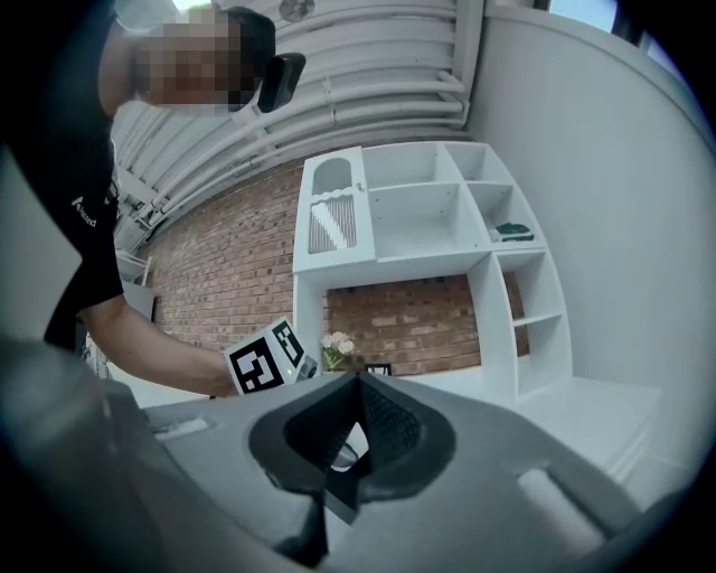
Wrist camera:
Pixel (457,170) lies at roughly 64 cm from the camera.
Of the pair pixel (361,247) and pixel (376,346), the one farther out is pixel (376,346).
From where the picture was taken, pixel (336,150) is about 131 cm away.
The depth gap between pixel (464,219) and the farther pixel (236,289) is 41 cm.
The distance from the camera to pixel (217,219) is 135 cm.
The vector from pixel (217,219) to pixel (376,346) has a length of 186 cm.
